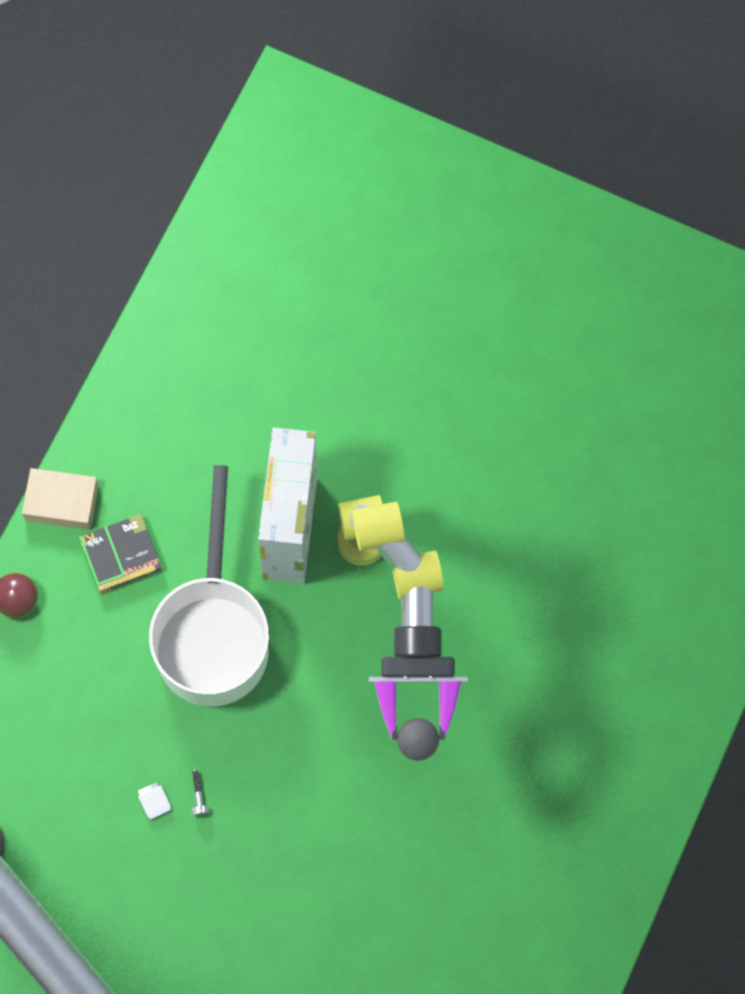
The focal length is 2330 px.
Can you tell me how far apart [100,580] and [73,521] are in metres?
0.098

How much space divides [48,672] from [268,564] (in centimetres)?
36.2

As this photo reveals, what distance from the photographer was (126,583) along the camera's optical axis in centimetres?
345.3

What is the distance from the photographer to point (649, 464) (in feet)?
11.583

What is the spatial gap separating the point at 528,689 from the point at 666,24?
5.593 ft

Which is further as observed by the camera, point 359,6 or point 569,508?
point 359,6

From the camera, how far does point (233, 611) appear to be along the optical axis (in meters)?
3.448

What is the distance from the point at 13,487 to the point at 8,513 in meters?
0.051

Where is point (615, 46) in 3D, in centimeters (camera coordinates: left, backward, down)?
(-47.5, -455.8, -88.1)

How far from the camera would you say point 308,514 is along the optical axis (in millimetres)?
3375

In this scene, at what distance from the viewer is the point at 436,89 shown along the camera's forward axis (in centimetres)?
452.4

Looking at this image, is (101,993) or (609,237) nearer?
(101,993)

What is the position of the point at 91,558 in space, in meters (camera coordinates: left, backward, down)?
(0.415, -3.447, 0.091)

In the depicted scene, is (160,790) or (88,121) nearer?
(160,790)

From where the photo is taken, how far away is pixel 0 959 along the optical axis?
129.71 inches

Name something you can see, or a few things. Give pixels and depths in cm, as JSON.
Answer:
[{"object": "bolt", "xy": [198, 796], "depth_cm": 335.2}, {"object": "ball", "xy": [418, 739], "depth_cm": 307.2}]

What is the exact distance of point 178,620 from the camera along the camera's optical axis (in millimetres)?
3442

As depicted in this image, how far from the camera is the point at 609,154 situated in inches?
176.69
